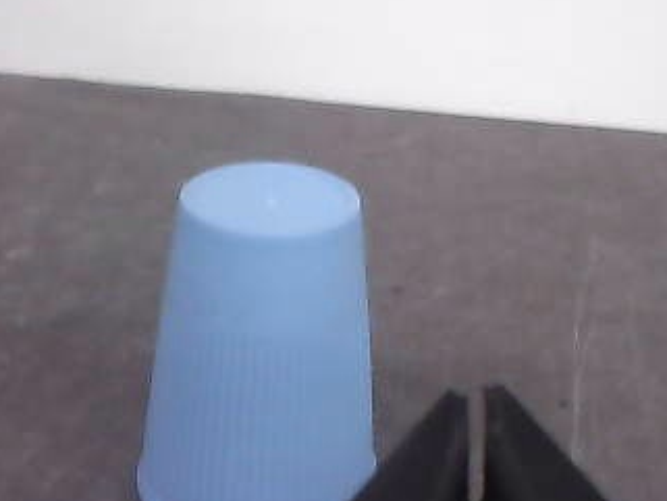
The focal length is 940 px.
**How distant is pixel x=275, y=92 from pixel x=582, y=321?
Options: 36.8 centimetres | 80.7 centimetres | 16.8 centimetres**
36.8 centimetres

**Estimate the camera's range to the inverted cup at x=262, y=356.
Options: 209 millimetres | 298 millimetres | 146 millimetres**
298 millimetres

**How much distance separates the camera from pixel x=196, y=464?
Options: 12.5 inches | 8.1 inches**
12.5 inches

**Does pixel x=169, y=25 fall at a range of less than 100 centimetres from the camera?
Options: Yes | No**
Yes

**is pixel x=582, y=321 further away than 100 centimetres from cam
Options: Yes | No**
No

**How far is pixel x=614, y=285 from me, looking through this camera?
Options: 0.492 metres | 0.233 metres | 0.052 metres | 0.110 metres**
0.492 metres

